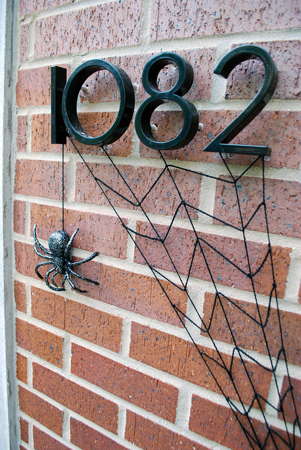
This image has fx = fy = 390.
Pick the nearer of the black string near (62, 186) and the red brick near (221, 244).
the red brick
depth from camera for the number 8 near (166, 98)
0.438 m
how long is the black string near (62, 186)
0.127 m
Which of these two is the bigger thing: the black metal numeral near (252, 106), the red brick near (221, 244)?
the red brick
Can the hand, opened 0.15 m, get around the black metal numeral near (252, 106)?
yes
What's the real length of the number 8 near (166, 98), longest dimension?
0.110 m
